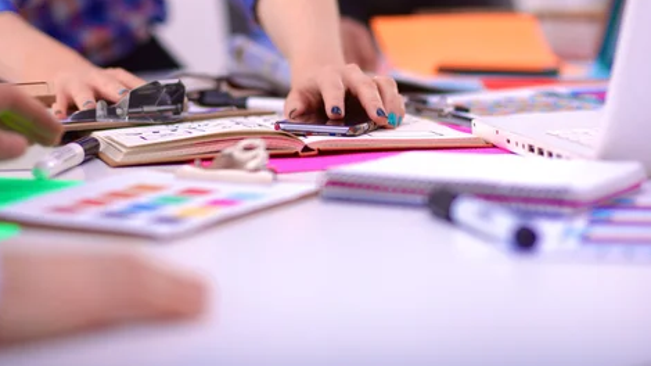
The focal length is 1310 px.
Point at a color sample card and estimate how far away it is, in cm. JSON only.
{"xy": [148, 205], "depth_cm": 77.4}
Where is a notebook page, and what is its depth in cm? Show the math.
Position in the image: (499, 173)
Opposite edges: (330, 171), (643, 179)
Apparent size = √((643 − 330)² + (179 − 171)²) = 313 px
Actual size ≈ 19.2 cm
Distance = focal length × actual size ÷ apparent size = 1310 × 19.2 ÷ 313 = 80.4 cm
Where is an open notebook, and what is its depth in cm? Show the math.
Position in the image: (263, 129)
Opposite edges: (100, 143), (482, 140)
Apparent size = √((482 − 100)² + (143 − 140)²) = 382 px
Actual size ≈ 27.4 cm
Distance = focal length × actual size ÷ apparent size = 1310 × 27.4 ÷ 382 = 94.0 cm
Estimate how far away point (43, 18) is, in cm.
139.0
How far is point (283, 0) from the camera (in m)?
1.191
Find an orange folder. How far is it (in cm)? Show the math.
Position in the image: (466, 43)
Opposite edges: (376, 36), (551, 49)
Apparent size = √((551 − 376)² + (49 − 36)²) = 175 px
Actual size ≈ 20.1 cm
Distance = focal length × actual size ÷ apparent size = 1310 × 20.1 ÷ 175 = 150.5 cm
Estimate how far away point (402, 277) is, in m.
0.689
